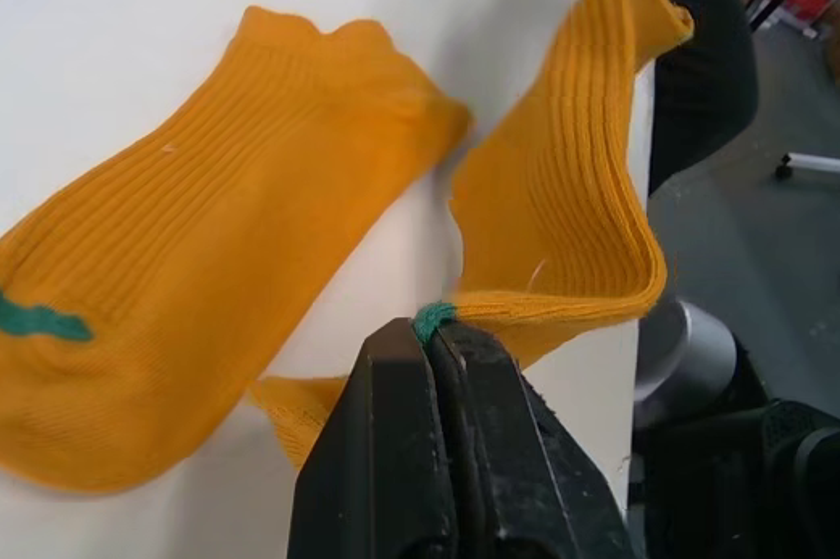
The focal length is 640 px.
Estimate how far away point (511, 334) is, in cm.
11.0
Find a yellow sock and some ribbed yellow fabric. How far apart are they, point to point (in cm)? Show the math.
Yellow sock: at (108, 332), depth ~ 15.7 cm
Ribbed yellow fabric: at (563, 256), depth ~ 14.3 cm
Offset in the image plane ~ 10.9 cm
Depth offset = 15.7 - 14.3 = 1.4 cm
Straight-line distance = sqrt(offset in the image plane**2 + depth offset**2) = sqrt(10.9**2 + 1.4**2) = 11.0 cm
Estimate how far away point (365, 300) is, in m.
0.194
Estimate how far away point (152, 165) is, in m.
0.192
